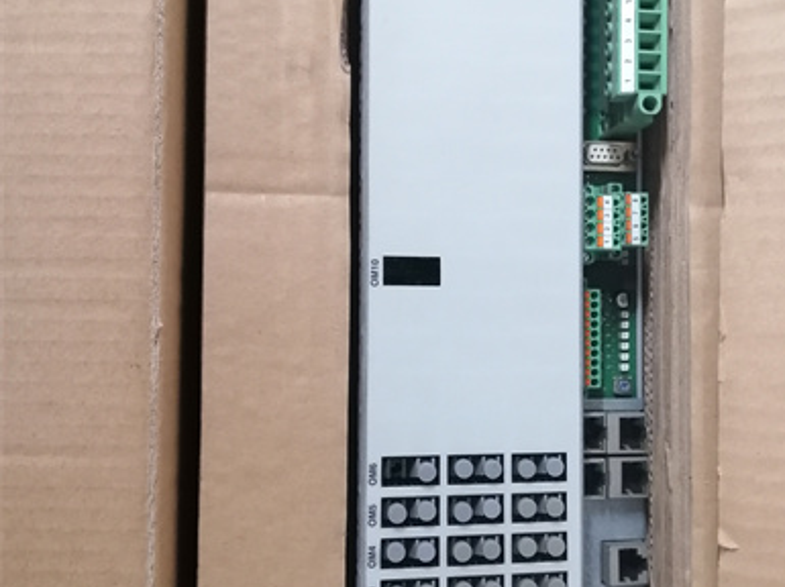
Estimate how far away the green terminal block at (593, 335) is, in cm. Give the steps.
Endpoints: (593, 288), (593, 395)
Physical span ≈ 4.3 cm
Apparent span = 395 − 288 = 107 px
Focal length ≈ 1020 px
Distance = focal length × physical span ÷ apparent span = 1020 × 4.3 ÷ 107 = 41.0 cm
